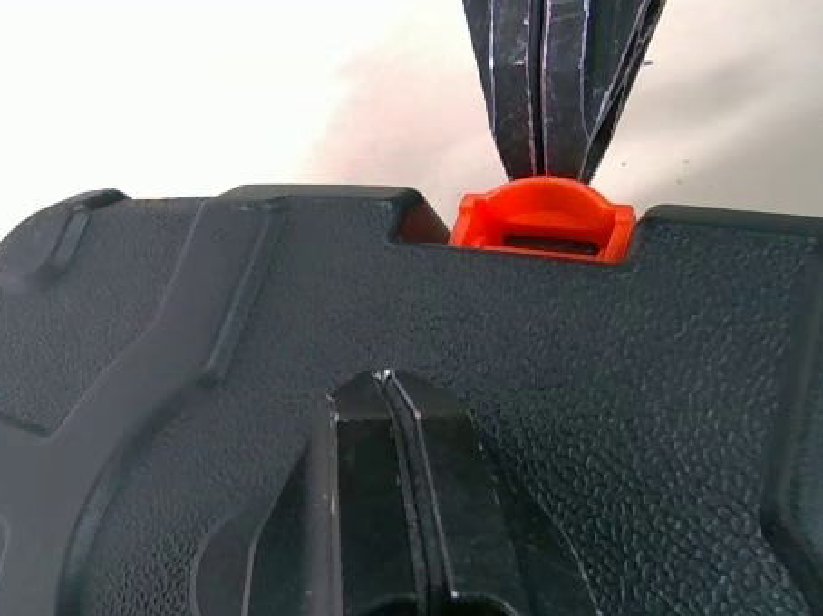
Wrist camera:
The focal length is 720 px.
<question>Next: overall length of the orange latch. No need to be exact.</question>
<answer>~0.03 metres</answer>
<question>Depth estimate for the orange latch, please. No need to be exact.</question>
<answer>~0.11 metres</answer>
